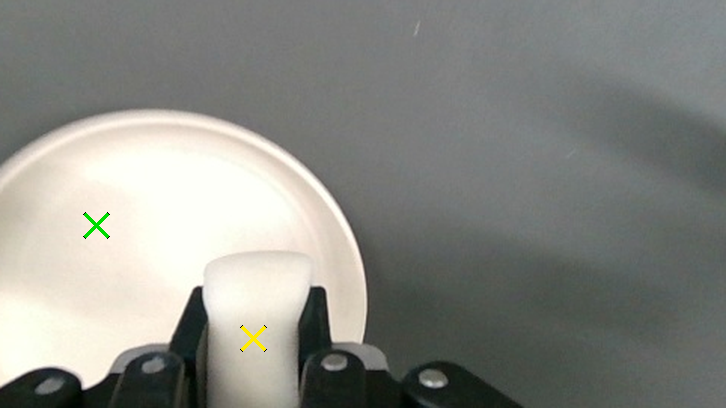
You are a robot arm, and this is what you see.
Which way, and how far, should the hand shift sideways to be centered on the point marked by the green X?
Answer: 0.089 metres to the left.
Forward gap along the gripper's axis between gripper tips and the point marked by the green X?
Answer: 0.125 metres more.
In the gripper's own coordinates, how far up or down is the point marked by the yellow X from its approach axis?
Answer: Estimate: 0.015 metres up.
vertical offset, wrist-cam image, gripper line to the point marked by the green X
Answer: Target offset 0.002 metres up.
